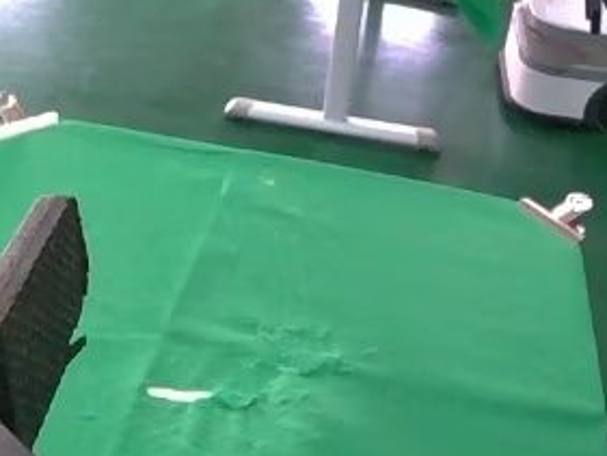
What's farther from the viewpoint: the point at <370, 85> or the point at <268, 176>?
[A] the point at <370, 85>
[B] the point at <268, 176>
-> A
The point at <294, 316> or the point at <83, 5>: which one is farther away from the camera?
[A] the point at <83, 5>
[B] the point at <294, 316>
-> A
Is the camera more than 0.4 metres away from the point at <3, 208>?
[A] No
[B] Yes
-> B
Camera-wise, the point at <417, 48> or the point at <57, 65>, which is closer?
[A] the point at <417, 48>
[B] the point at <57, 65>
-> B
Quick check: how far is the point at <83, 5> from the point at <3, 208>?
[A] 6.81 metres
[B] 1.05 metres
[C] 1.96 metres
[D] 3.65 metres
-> C
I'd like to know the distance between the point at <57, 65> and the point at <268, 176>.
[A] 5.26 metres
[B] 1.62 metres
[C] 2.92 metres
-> B
